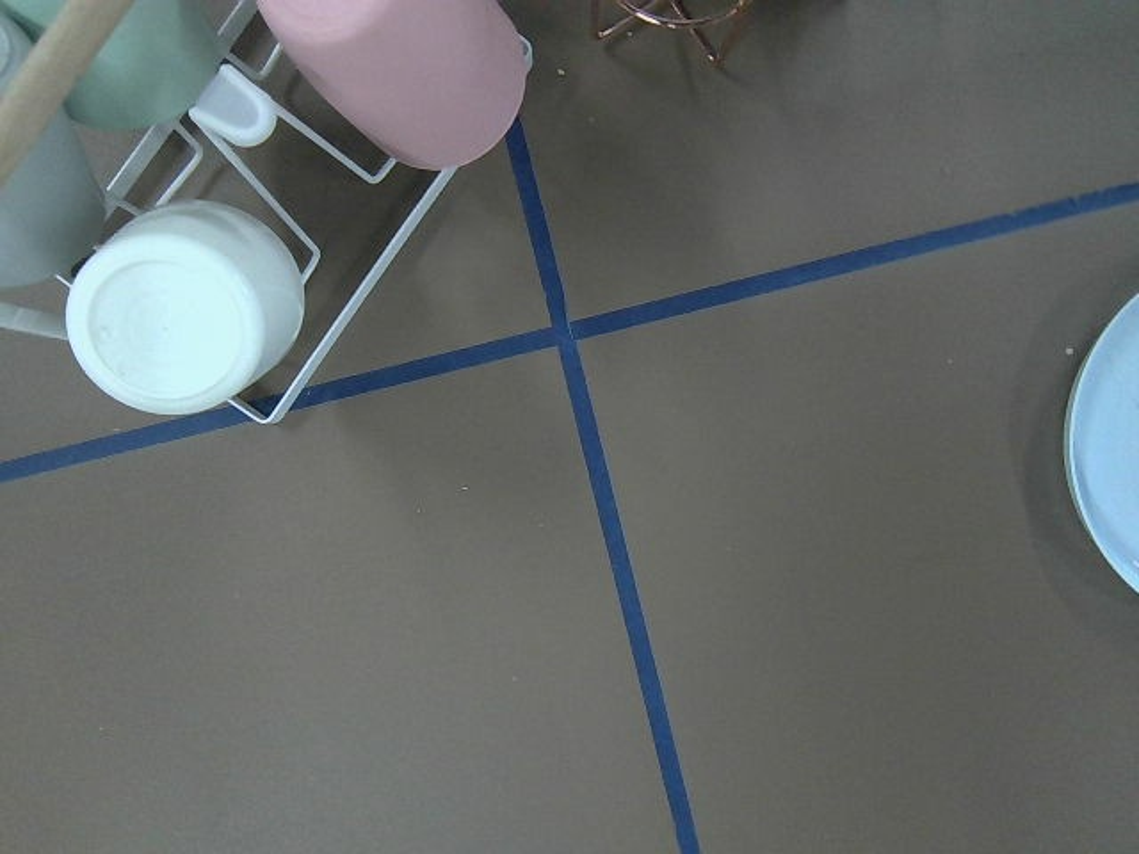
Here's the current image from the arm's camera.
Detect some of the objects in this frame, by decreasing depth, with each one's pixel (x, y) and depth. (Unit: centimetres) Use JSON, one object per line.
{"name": "white plate", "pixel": [1102, 424], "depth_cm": 41.1}
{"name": "pink cup", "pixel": [435, 84], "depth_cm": 28.8}
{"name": "white wire dish rack", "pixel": [234, 114], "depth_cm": 28.1}
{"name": "green cup", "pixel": [162, 56], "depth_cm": 26.1}
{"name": "white cup", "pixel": [185, 306], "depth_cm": 25.9}

